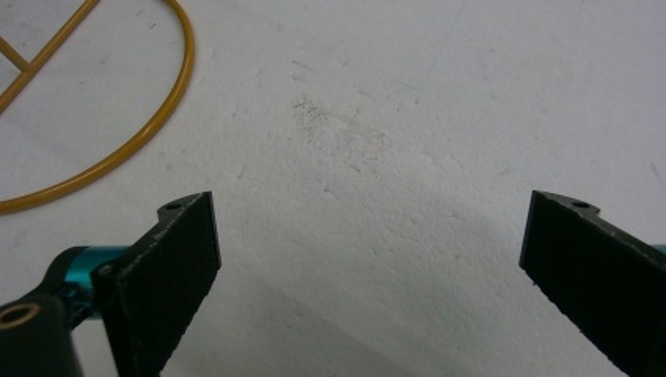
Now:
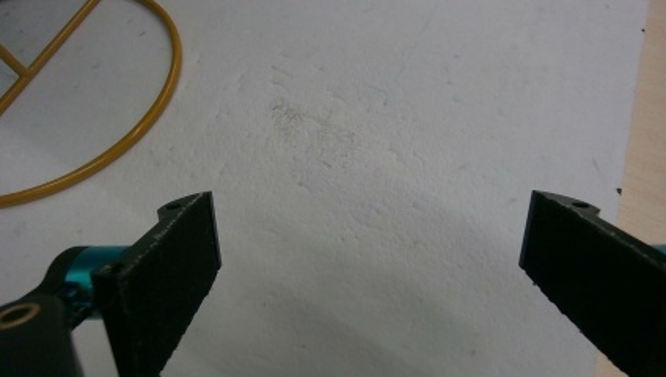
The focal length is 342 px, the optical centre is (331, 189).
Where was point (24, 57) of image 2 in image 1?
[26, 51]
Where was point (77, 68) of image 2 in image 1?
[83, 63]
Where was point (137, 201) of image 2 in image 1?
[147, 209]
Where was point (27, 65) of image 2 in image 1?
[29, 59]
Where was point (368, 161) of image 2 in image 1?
[400, 164]
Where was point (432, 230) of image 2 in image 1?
[475, 242]
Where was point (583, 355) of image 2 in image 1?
out of view
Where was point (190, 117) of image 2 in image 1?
[205, 115]
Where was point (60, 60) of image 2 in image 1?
[65, 54]
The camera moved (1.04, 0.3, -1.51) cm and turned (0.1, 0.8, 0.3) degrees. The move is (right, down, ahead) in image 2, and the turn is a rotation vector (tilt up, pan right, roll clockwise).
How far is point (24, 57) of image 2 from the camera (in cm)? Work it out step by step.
Same point in image 1: (26, 51)
Lens distortion: small
Without the rotation = (26, 51) rotated by (-0.1, -0.8, -0.3) degrees = (17, 52)
Parallax in x = 17 - 24 = -7 px, too small to triangulate
Depth: about 18.7 cm
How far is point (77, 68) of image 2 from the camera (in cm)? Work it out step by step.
Same point in image 1: (83, 63)
Lens distortion: small
Without the rotation = (83, 63) rotated by (-0.1, -0.8, -0.3) degrees = (75, 64)
Parallax in y = 64 - 68 = -4 px, too small to triangulate
Depth: about 18.6 cm
